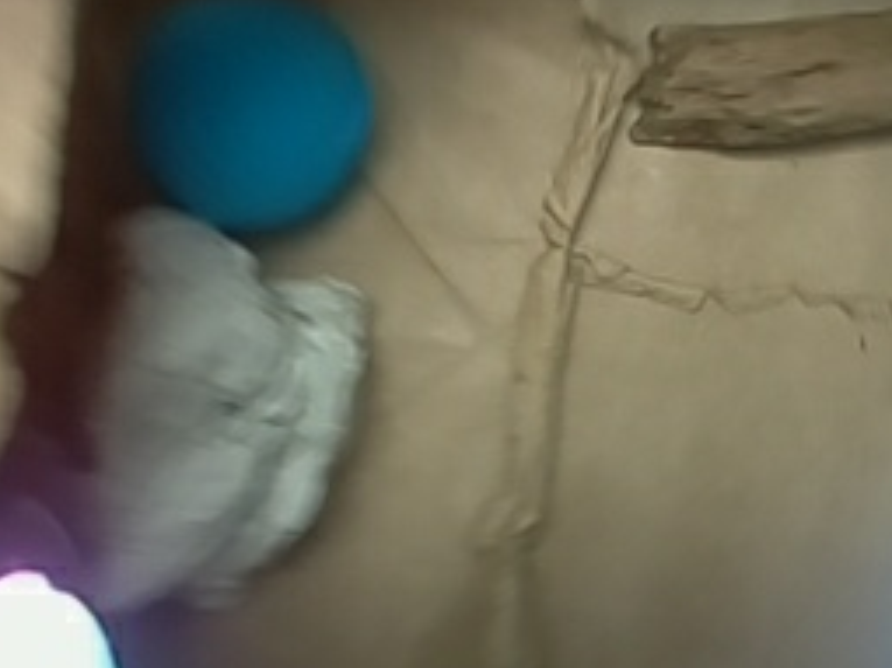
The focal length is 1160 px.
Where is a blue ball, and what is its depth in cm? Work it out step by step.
Pixel: (250, 78)
Opposite edges: (138, 113), (372, 113)
Size in the image = 372 - 138 = 234 px
True size ≈ 3.9 cm
Distance = focal length · true size / size in the image = 1160 · 3.9 / 234 = 19.3 cm
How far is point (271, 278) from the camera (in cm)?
21.5
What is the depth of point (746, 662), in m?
0.21
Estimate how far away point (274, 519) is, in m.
0.18
